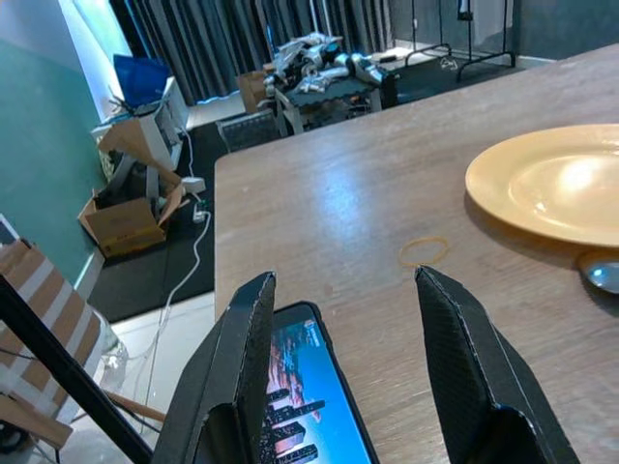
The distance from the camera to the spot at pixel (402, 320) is 0.260 metres.
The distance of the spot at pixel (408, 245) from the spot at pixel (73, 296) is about 0.724 metres.
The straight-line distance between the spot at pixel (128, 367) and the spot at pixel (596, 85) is 1.352 metres.
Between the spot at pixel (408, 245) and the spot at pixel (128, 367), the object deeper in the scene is the spot at pixel (128, 367).
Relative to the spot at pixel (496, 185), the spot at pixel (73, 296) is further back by 0.427 metres.
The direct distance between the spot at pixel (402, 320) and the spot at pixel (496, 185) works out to 0.174 metres.
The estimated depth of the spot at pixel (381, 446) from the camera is 0.192 metres.
